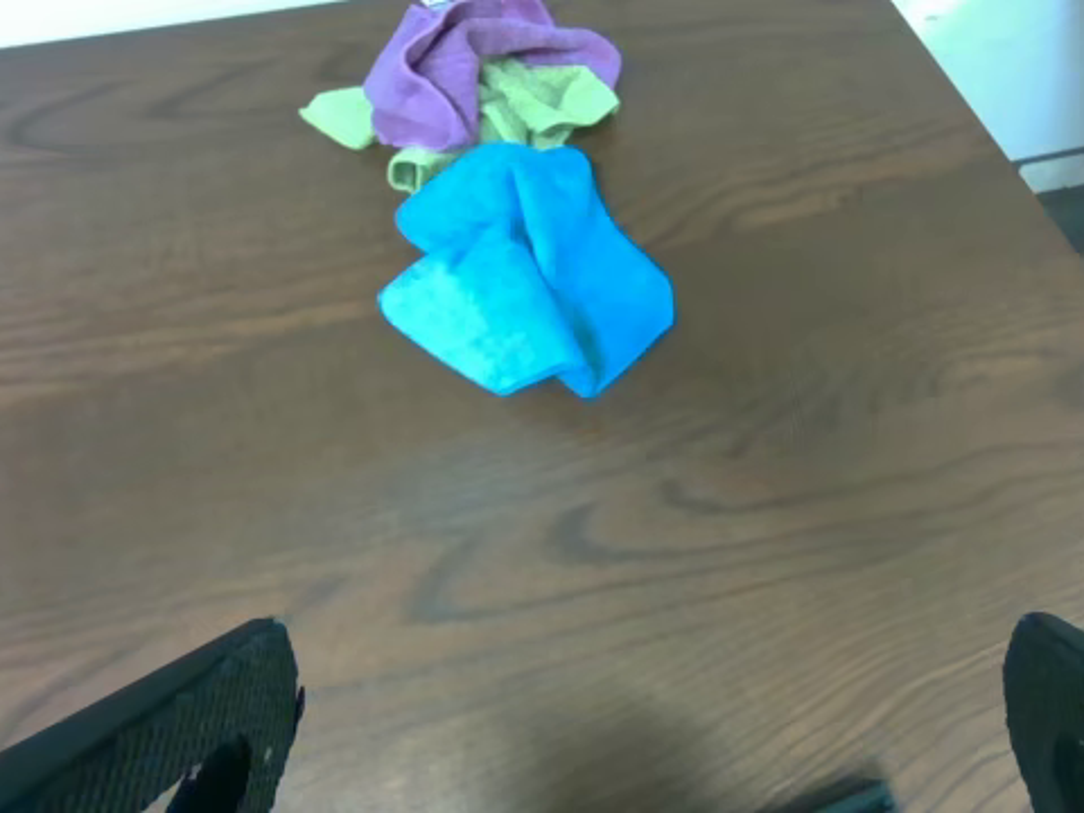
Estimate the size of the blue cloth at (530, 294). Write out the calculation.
Actual span ≈ 18.8 cm
Endpoints: (439, 177), (603, 387)
Span in pixels = √((603 − 439)² + (387 − 177)²) = 266 px
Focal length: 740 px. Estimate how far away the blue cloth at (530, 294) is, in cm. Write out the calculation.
Depth = focal length × actual span / span in pixels = 740 × 18.8 / 266 = 52.3 cm
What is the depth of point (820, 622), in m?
0.45
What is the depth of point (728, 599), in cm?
45.5
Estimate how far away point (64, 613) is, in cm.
42.2
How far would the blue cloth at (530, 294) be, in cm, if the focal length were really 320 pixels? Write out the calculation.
Depth = focal length × actual span / span in pixels = 320 × 18.8 / 266 = 22.6 cm
